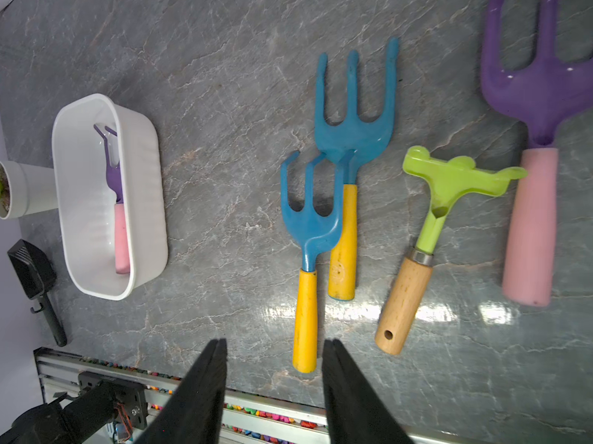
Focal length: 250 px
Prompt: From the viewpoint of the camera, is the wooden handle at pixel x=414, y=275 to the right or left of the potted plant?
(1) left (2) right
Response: 2

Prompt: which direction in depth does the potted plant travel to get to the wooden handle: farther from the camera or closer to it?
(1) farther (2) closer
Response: 2

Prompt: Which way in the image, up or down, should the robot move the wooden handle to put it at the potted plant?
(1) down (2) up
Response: 2

